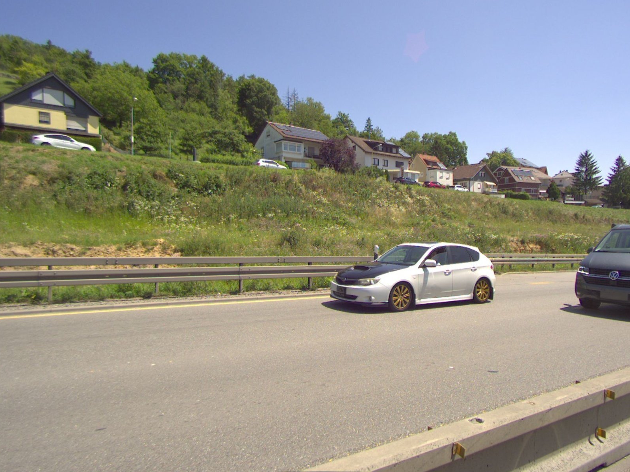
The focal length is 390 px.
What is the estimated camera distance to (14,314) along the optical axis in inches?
267

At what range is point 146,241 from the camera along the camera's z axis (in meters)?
14.2

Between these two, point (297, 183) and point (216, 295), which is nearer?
point (216, 295)

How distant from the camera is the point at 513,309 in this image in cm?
807

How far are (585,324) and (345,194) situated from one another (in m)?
30.6

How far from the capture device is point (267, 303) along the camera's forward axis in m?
8.46

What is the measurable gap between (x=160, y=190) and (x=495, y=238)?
23156 millimetres

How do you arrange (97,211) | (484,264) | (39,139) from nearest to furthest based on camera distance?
(484,264), (97,211), (39,139)

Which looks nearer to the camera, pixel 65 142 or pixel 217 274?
pixel 217 274

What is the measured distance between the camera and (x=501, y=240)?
2564 cm

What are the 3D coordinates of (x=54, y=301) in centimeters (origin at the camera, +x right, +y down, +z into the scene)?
(-518, 125, 787)

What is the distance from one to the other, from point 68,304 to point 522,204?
6884 centimetres

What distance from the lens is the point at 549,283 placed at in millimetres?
13308

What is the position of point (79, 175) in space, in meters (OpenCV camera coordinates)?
(-15.41, -3.80, 25.87)

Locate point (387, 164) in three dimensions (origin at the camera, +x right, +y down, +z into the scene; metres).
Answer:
(14.71, -13.98, 78.31)

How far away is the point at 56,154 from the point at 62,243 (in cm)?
2012

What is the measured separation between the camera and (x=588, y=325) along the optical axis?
6.65 metres

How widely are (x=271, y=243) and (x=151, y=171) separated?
1769 cm

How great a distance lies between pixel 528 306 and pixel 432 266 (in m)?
2.37

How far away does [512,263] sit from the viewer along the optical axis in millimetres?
23000

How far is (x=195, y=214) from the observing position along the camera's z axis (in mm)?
25826

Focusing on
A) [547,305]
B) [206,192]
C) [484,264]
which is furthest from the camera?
[206,192]
